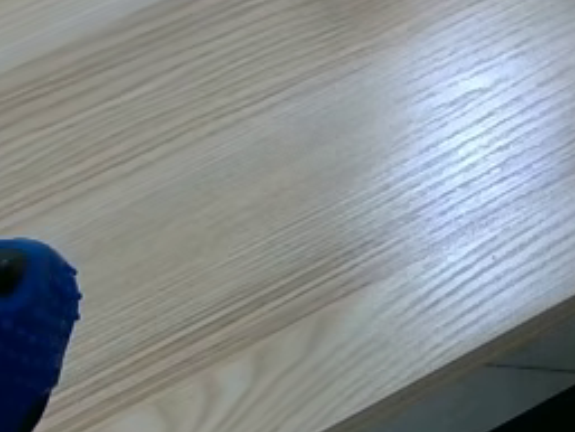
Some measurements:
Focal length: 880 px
Depth estimate for the spot at pixel x=25, y=135, please.
Options: 350 mm | 174 mm | 43 mm | 87 mm
350 mm
I'd like the distance from the camera to the spot at pixel x=57, y=130.
Options: 39 mm | 167 mm | 80 mm | 349 mm
349 mm
depth from camera for the spot at pixel x=495, y=383
Options: 511 mm | 1013 mm
1013 mm
camera to the spot at pixel x=54, y=3 distance pls
Options: 389 mm | 93 mm | 46 mm | 191 mm
389 mm
Estimate the distance from the camera to the spot at pixel x=365, y=25.
Options: 727 mm | 1517 mm | 348 mm | 167 mm
348 mm
When you look at this photo, can you tell me which of the two, the spot at pixel x=155, y=1 or the spot at pixel x=222, y=182, is positioned farther away from the camera that took it?
Options: the spot at pixel x=155, y=1 | the spot at pixel x=222, y=182
the spot at pixel x=155, y=1
What's the straight distance from the spot at pixel x=495, y=383 over to the spot at pixel x=54, y=3?
Options: 398 mm | 769 mm
769 mm
